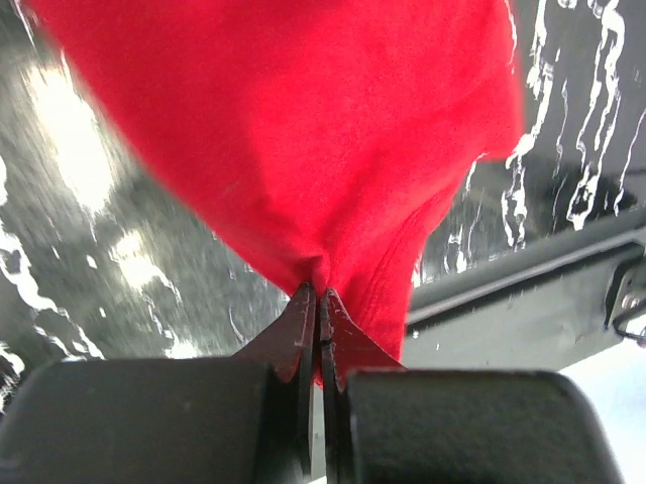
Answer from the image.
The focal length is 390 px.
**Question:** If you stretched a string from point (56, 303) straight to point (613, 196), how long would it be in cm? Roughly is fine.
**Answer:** around 37 cm

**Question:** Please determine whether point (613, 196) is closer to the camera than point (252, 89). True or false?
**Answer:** false

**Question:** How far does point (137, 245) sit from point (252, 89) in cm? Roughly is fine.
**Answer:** around 9 cm

